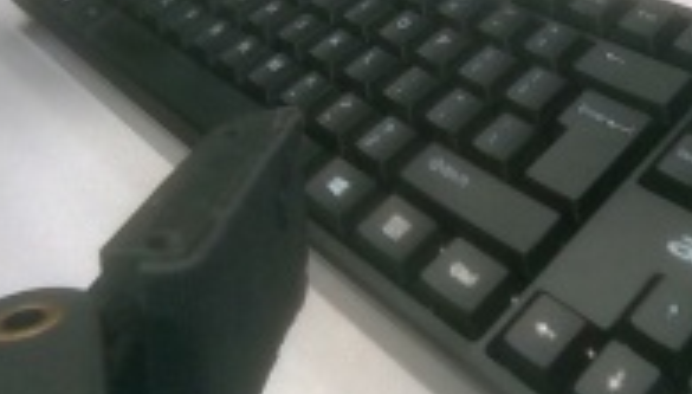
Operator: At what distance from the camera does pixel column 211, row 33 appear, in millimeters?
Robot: 283 mm.
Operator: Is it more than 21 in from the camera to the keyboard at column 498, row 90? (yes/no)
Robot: No.
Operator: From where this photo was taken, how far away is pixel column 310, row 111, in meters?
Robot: 0.240 m.
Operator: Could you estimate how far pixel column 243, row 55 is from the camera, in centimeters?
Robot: 26.7 cm.
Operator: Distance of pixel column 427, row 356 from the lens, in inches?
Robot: 7.6 in.
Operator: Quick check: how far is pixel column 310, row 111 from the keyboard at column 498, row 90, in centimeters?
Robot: 5.9 cm.
